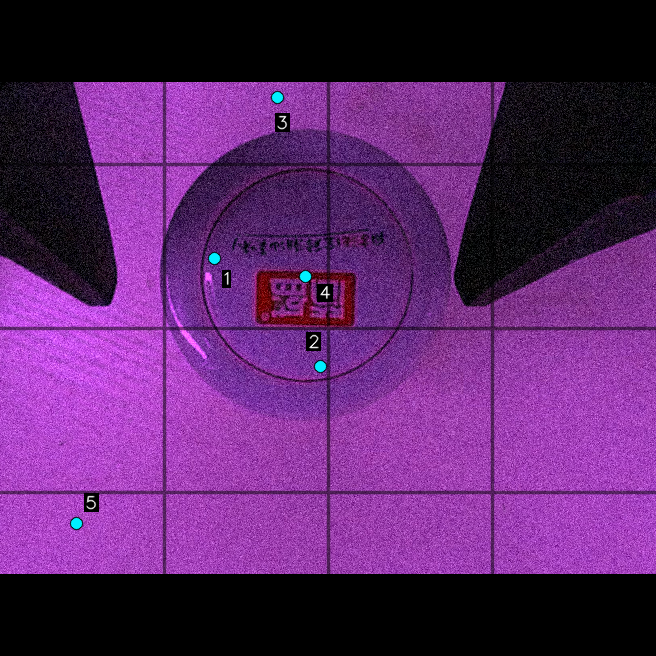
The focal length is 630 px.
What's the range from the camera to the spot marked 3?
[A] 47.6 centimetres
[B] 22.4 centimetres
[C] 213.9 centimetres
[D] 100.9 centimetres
[B]
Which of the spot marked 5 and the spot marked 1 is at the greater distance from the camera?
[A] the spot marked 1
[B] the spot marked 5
[B]
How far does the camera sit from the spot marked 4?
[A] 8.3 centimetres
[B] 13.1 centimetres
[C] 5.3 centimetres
[B]
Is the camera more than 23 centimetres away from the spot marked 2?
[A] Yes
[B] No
[B]
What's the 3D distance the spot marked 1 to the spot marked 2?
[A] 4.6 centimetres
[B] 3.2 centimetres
[B]
